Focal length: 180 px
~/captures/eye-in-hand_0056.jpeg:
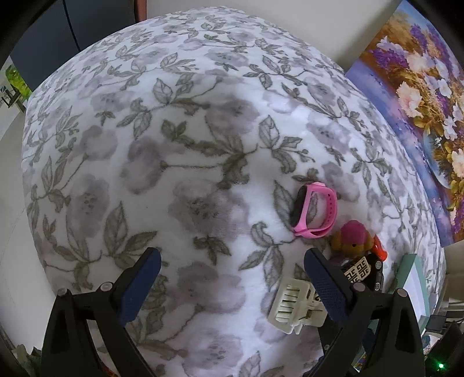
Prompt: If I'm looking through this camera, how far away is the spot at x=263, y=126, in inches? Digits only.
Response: 7.8

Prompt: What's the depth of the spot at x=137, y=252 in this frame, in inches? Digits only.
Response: 5.7

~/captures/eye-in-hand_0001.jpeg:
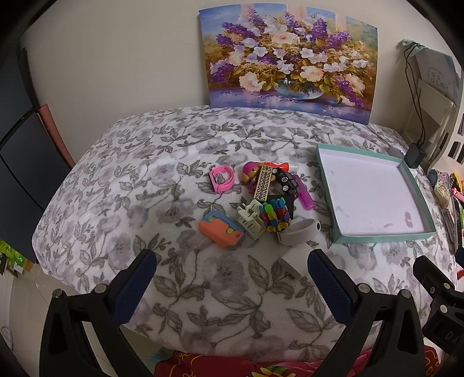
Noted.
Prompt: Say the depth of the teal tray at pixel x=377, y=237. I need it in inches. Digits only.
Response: 8.8

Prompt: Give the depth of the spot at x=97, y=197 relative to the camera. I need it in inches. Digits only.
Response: 14.6

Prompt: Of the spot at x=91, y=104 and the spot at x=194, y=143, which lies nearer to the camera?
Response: spot at x=194, y=143

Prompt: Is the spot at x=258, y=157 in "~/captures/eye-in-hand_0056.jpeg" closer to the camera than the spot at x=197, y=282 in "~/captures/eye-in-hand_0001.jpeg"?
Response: yes

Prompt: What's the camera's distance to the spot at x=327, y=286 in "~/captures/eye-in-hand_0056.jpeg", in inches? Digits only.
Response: 3.0

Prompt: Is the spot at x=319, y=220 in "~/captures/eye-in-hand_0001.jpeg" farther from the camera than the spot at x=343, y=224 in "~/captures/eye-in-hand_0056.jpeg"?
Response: yes

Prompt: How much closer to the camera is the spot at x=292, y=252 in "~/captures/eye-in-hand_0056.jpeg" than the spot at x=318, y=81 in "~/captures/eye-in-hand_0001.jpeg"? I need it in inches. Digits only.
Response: 10.5

